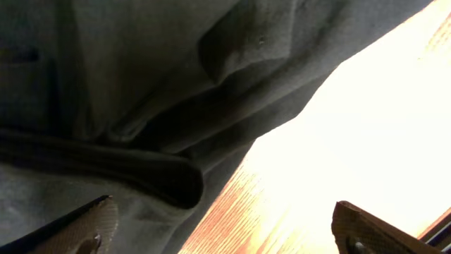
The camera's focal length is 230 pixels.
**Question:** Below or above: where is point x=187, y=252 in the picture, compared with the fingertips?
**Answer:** below

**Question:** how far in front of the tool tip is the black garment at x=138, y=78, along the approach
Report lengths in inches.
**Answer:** 1.1 in

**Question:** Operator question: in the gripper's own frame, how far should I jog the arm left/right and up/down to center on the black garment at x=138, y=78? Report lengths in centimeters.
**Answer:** left by 3.7 cm, up by 4.8 cm

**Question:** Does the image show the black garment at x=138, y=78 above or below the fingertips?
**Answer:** above

